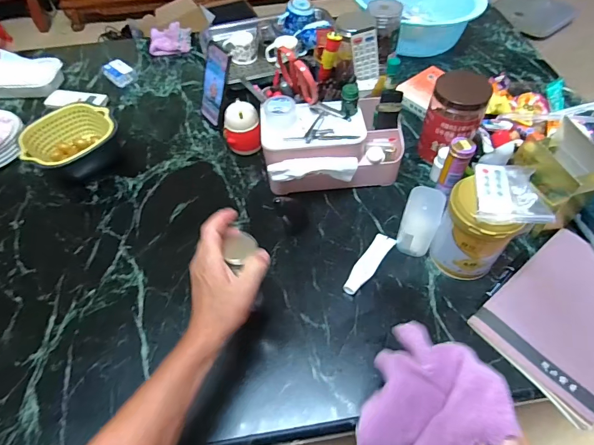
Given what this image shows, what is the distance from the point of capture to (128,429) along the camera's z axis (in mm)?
336

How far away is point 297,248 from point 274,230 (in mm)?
55

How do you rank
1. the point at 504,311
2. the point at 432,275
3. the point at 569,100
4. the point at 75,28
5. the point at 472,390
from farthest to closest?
1. the point at 75,28
2. the point at 569,100
3. the point at 432,275
4. the point at 504,311
5. the point at 472,390

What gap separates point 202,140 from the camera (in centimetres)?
80.7

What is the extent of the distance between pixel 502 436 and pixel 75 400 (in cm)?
52.3

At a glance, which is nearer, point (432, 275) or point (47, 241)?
point (432, 275)

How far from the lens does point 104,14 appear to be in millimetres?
2068

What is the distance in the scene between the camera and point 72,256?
646 millimetres

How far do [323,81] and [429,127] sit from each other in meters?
0.211

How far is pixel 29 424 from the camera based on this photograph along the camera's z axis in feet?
1.609

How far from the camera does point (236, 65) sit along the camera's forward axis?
0.909m

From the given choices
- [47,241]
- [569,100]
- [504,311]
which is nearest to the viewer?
[504,311]

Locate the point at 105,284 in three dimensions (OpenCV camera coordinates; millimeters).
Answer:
(-312, 102, 609)

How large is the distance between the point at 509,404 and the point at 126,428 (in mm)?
344

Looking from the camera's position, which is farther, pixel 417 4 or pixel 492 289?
pixel 417 4

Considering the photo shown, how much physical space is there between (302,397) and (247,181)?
0.412m

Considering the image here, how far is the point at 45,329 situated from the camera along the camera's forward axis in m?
0.567

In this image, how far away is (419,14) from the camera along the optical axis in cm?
97.6

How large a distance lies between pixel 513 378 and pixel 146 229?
2.056ft

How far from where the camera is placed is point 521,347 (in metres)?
0.499

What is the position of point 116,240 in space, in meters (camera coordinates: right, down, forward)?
(-0.317, 0.033, 0.657)

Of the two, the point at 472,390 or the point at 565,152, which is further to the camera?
the point at 565,152

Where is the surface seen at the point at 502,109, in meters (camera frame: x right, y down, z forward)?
(0.406, -0.222, 0.731)
